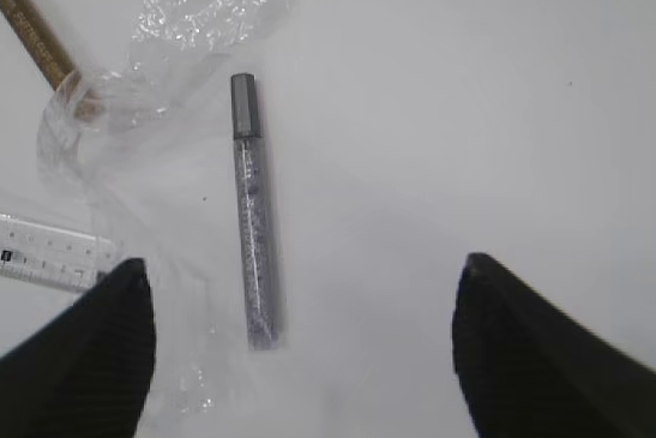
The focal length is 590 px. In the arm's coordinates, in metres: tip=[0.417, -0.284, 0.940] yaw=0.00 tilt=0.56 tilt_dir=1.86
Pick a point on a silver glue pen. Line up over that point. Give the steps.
Silver glue pen: at (252, 214)
Where the gripper would land: (352, 237)
Gap right in the image ≈ -0.046 m
Gap up in the image ≈ 0.011 m
Image right, in the arm's axes = (cos(yaw), sin(yaw)) = (cos(0.00), sin(0.00)) = (1.000, 0.000)
Image up, in the arm's axes = (-sin(yaw), cos(yaw)) = (0.000, 1.000)
Move = gap right × image right + gap up × image up = -0.046 × (1.000, 0.000) + 0.011 × (0.000, 1.000) = (-0.046, 0.011) m
Target = tip + move = (0.417, -0.284) + (-0.046, 0.011) = (0.371, -0.273) m
Length of the move = √((-0.046)² + 0.011²) = 0.047 m
Lined up already (within 0.02 m)? 0.047 ≥ 0.02, so no
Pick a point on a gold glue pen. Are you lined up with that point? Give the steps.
Gold glue pen: at (22, 10)
Where the gripper would land: (352, 237)
Gap right in the image ≈ -0.173 m
Gap up in the image ≈ 0.119 m
Image right, in the arm's axes = (cos(yaw), sin(yaw)) = (cos(0.00), sin(0.00)) = (1.000, 0.000)
Image up, in the arm's axes = (-sin(yaw), cos(yaw)) = (0.000, 1.000)
Move = gap right × image right + gap up × image up = -0.173 × (1.000, 0.000) + 0.119 × (0.000, 1.000) = (-0.173, 0.119) m
Target = tip + move = (0.417, -0.284) + (-0.173, 0.119) = (0.244, -0.165) m
Length of the move = √((-0.173)² + 0.119²) = 0.210 m
Lined up (within 0.02 m)? 0.210 ≥ 0.02, so no
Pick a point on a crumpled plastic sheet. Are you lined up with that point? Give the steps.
Crumpled plastic sheet: at (178, 28)
Where the gripper would land: (352, 237)
Gap right in the image ≈ -0.091 m
Gap up in the image ≈ 0.109 m
Image right, in the arm's axes = (cos(yaw), sin(yaw)) = (cos(0.00), sin(0.00)) = (1.000, 0.000)
Image up, in the arm's axes = (-sin(yaw), cos(yaw)) = (0.000, 1.000)
Move = gap right × image right + gap up × image up = -0.091 × (1.000, 0.000) + 0.109 × (0.000, 1.000) = (-0.091, 0.109) m
Target = tip + move = (0.417, -0.284) + (-0.091, 0.109) = (0.326, -0.175) m
Length of the move = √((-0.091)² + 0.109²) = 0.142 m
Lined up (within 0.02 m)? 0.142 ≥ 0.02, so no
